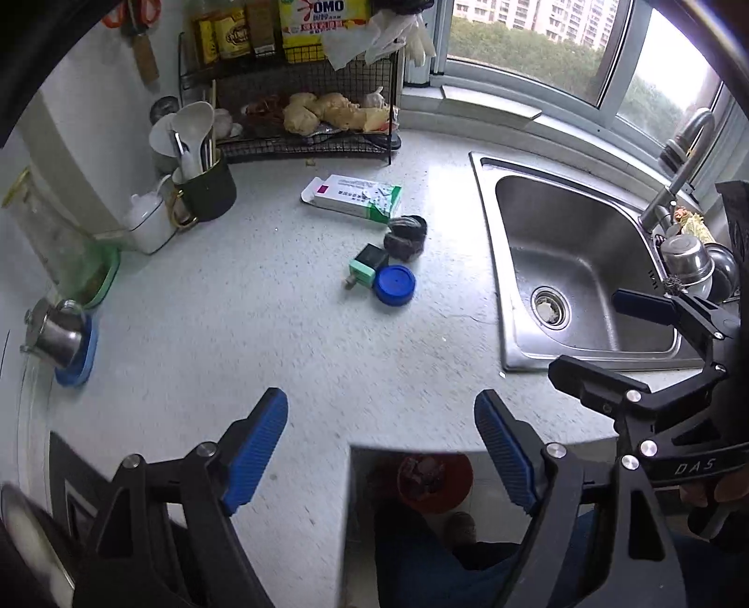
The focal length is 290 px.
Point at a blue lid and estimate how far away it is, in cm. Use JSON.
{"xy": [393, 281], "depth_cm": 31.5}
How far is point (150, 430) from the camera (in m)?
0.244
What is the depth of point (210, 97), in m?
0.299
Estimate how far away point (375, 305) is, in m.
0.322
